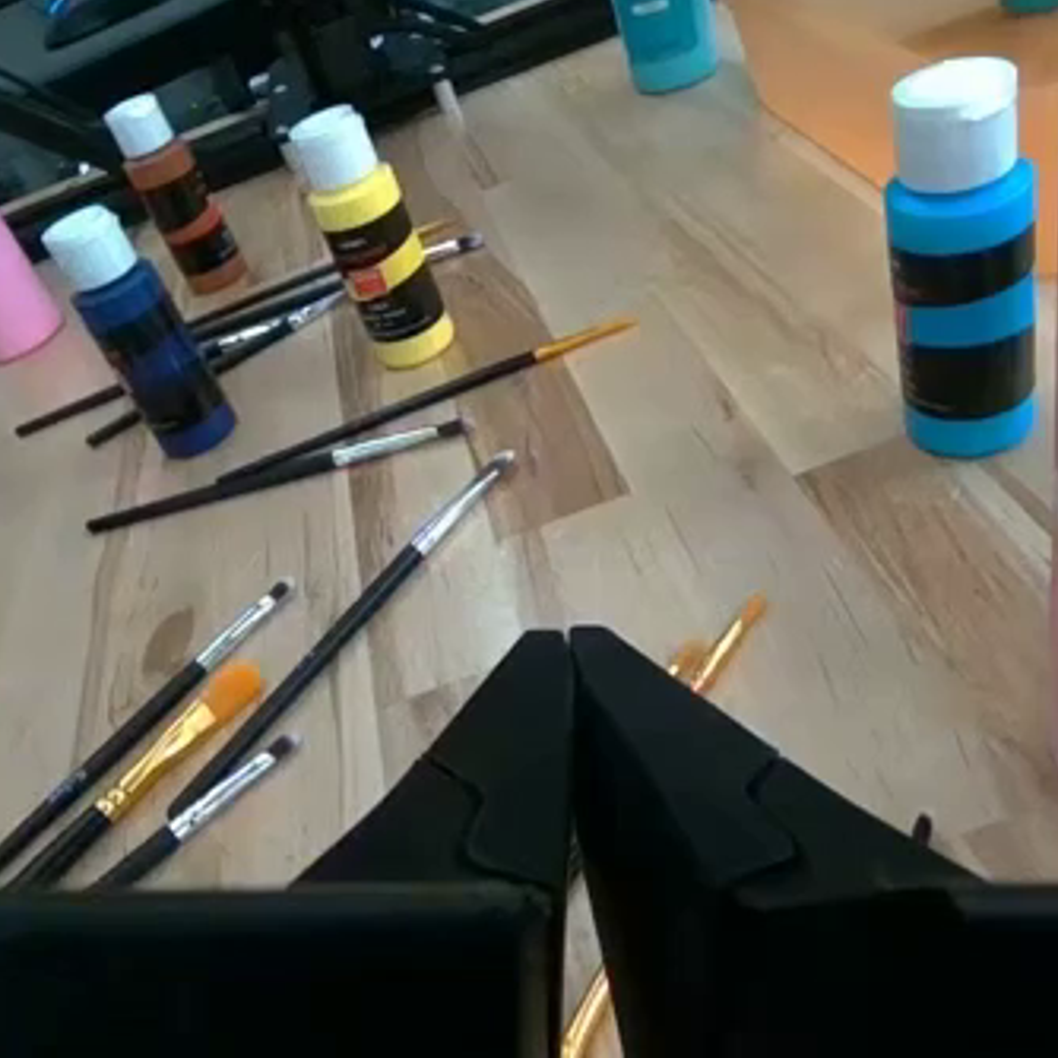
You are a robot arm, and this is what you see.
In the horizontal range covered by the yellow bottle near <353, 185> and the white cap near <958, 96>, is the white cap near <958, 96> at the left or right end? right
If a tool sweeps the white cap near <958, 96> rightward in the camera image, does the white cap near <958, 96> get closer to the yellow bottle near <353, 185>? no
